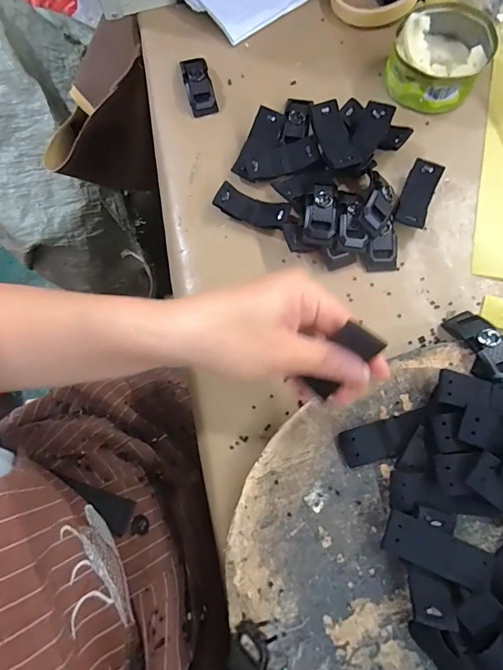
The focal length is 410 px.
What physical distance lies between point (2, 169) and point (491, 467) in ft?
2.866

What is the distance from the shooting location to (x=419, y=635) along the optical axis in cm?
26.2

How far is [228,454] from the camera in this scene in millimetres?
313

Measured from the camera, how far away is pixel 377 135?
35.8 cm

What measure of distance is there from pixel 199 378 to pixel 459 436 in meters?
0.186

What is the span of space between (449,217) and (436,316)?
0.303ft

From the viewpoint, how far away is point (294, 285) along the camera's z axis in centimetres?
23.1

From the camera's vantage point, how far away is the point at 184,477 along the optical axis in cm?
38.5

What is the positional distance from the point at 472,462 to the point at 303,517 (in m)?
0.116

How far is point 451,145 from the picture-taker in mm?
378

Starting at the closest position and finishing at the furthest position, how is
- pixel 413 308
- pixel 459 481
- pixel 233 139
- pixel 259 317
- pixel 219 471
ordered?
pixel 259 317 < pixel 459 481 < pixel 219 471 < pixel 413 308 < pixel 233 139

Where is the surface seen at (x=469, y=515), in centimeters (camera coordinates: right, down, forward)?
(14.6, 12.1, 28.8)

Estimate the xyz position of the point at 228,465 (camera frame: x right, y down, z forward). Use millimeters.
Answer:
(-18, 97, 310)

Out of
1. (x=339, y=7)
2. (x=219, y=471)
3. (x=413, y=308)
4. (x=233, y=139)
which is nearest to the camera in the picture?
(x=219, y=471)

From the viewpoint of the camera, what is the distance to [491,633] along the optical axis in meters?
0.254

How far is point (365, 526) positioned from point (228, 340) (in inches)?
6.66

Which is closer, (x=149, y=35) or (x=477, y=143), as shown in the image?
(x=477, y=143)

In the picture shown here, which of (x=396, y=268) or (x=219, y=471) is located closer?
(x=219, y=471)

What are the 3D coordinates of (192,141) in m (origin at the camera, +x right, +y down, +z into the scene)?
(-0.057, -0.186, 0.382)

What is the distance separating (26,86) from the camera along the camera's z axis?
70.0 centimetres

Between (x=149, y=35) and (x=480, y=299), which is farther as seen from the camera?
(x=149, y=35)

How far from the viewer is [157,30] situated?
42.1 centimetres

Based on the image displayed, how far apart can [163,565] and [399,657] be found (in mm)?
175
